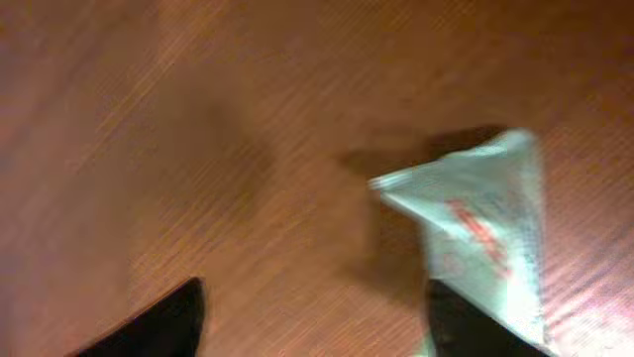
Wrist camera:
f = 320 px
**How far away along the pointing direction is the green packet near (472, 194) from the gripper fingertips, in inches? Tell me briefly.**
The green packet near (472, 194): 3.5 inches.

**Identify whether the green packet near (472, 194) is left or right of the gripper in the image. Tell me briefly.**
From what I can see, right.

